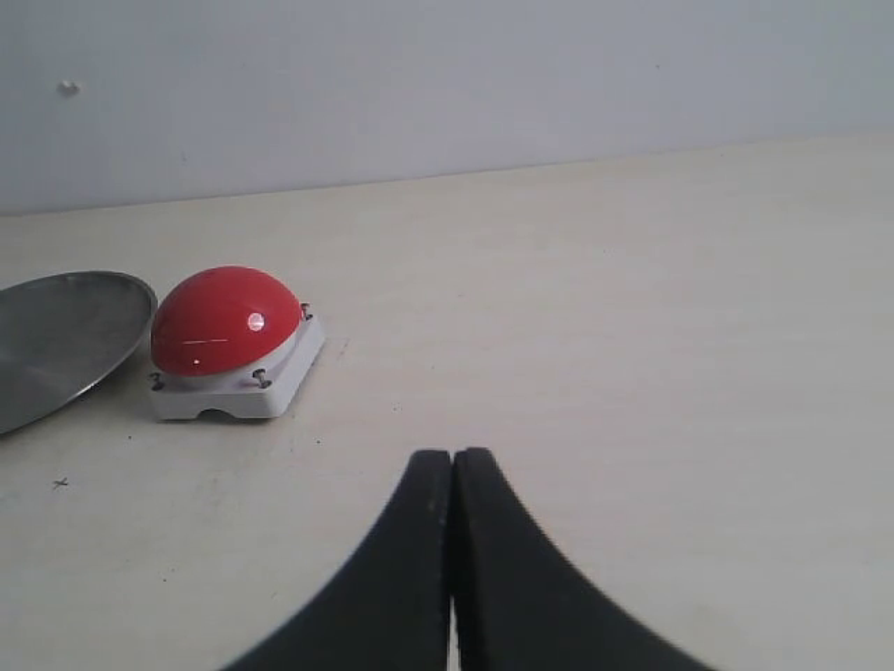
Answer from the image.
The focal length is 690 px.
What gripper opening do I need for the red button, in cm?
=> Around 10.6 cm, I'd say.
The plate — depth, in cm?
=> Depth: 51.7 cm.
